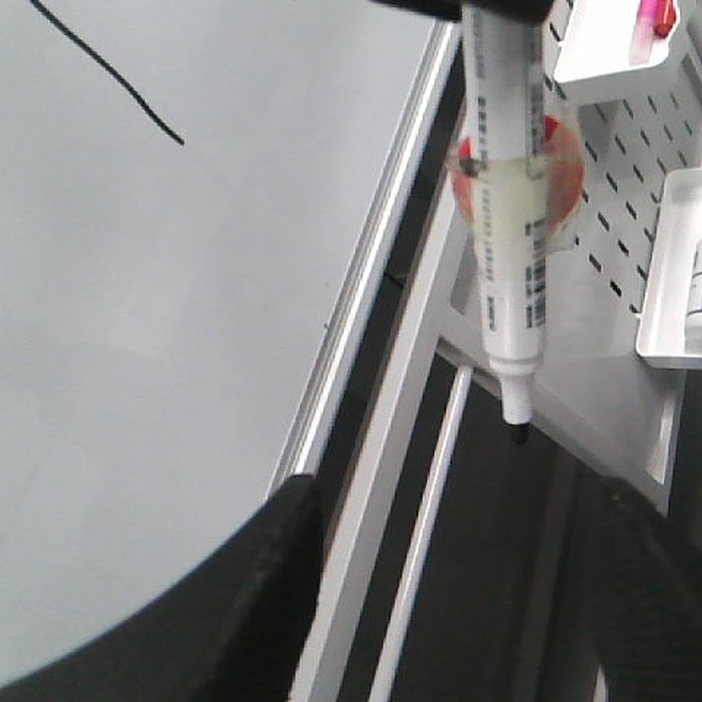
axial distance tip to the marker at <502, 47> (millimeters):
36
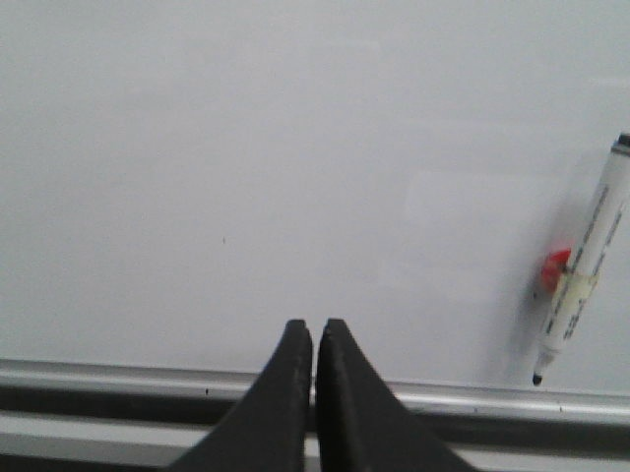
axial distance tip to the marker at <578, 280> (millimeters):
121
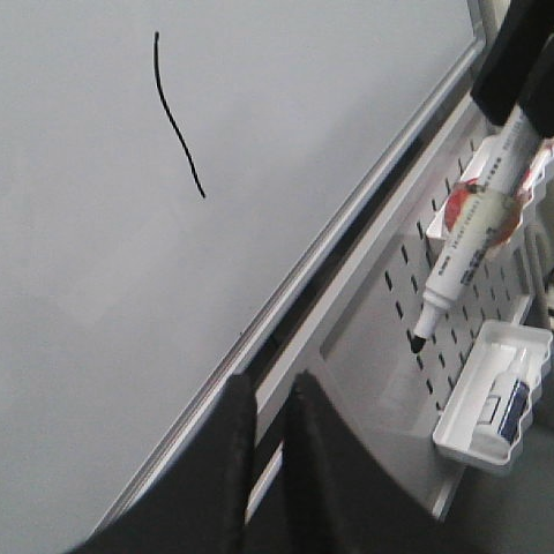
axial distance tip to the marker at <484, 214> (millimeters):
99
